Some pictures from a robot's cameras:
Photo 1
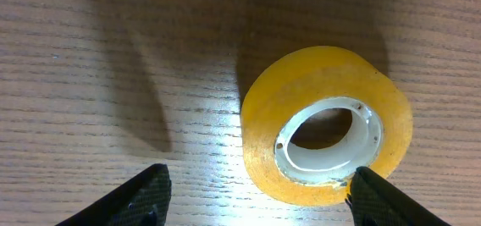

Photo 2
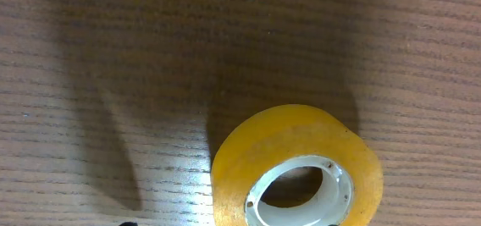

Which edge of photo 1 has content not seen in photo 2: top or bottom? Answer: bottom
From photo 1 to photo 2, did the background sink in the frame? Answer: yes
